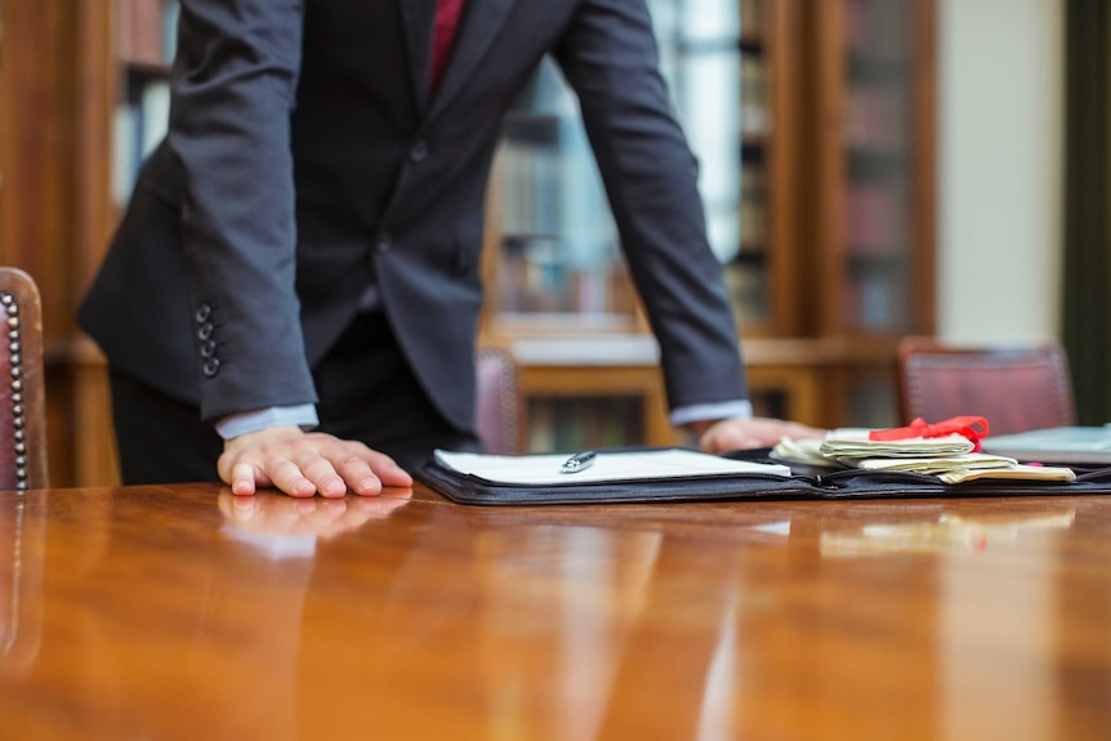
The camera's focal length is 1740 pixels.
Question: From this vantage point, how far off is the open folder at <596, 477>? Tell me briefly.
Answer: That's 1.18 m.

Question: Please tell me the depth of the red ribbon as seen from the camera. Tell me briefly.
Answer: I'd say 1.32 m.

Question: is the white shirt cuff at <268, 419> closer than 2 m to the camera
Answer: yes

Question: Which one is more in the foreground, the point at <137, 293> or the stack of papers at <911, 456>? Tell me briefly.
Answer: Closer: the stack of papers at <911, 456>

Question: How much distance lies between the open folder at <596, 477> and the white shirt cuff at <268, 419>, point to point? Tell me briefly.
Answer: Just about 0.31 m.

